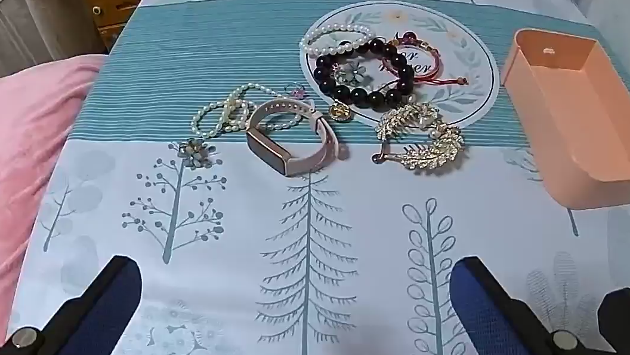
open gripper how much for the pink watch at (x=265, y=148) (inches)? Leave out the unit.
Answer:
2.2
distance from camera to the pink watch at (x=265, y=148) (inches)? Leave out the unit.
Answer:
10.5
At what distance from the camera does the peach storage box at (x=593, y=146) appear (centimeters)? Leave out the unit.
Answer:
26.3
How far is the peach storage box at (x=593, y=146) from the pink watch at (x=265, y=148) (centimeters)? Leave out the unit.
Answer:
30.7
